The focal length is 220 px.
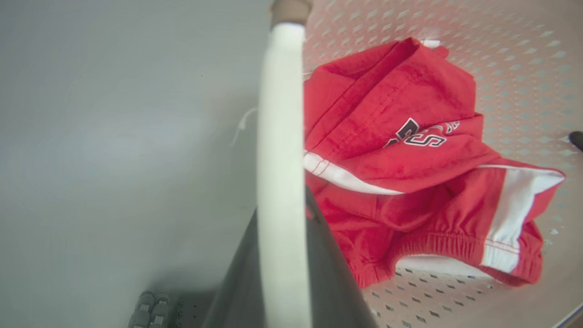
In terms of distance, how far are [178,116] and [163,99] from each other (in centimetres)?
3.2

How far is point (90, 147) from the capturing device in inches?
11.29

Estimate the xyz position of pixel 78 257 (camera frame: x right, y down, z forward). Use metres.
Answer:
(-0.289, 0.111, 0.289)

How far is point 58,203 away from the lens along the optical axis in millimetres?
281

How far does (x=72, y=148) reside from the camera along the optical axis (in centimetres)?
28.2

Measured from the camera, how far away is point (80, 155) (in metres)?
0.284

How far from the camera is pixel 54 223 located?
0.282m

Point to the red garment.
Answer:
(401, 150)

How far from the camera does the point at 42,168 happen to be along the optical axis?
0.275 metres

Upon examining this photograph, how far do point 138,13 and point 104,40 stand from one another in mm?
59

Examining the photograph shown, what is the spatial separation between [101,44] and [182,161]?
0.190m

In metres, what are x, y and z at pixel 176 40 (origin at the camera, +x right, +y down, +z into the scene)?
(-0.160, -0.187, 0.302)

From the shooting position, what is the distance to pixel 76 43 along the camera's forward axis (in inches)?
11.06

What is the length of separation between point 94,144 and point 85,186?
0.057m

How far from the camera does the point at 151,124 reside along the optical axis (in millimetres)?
302
